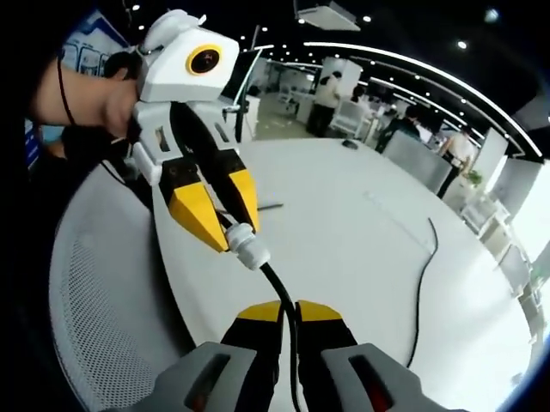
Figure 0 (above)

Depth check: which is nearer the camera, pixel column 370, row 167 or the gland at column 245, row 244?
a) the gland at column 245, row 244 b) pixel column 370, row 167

a)

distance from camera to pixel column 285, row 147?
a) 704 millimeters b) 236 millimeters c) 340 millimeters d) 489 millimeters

a)

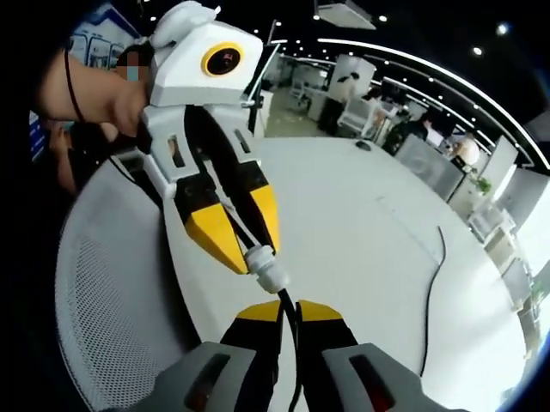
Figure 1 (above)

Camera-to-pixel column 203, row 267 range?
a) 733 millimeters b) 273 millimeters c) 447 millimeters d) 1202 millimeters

b)

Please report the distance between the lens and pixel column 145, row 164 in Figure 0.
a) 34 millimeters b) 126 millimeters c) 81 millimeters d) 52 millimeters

c)

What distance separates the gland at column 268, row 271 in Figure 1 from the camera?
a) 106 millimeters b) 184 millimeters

a)

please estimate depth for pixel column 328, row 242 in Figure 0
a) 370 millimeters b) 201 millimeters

a)

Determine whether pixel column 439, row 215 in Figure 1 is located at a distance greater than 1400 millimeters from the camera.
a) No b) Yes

a)

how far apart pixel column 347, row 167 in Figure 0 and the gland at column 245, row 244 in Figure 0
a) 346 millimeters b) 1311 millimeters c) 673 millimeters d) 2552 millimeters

c)

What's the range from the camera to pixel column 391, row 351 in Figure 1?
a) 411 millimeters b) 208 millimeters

b)

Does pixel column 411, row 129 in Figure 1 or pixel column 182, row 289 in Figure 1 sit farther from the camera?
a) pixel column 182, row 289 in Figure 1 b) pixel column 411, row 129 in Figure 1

b)

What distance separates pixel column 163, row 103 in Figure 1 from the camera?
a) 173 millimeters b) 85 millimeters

b)

